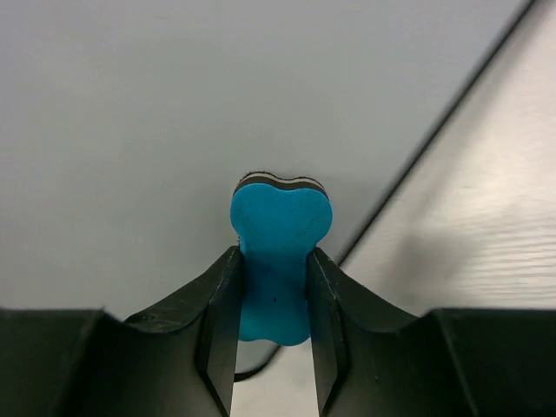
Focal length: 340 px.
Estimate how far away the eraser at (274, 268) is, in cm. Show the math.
Real size ~ 7.0 cm
Endpoints: (267, 339), (285, 179)
Size in pixels = sqrt((285 - 267)**2 + (339 - 179)**2) = 161 px
Depth = focal length * real size / size in pixels = 340 * 7.0 / 161 = 14.8 cm
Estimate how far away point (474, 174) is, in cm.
15.3
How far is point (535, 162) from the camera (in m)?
0.14
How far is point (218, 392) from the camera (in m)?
0.08
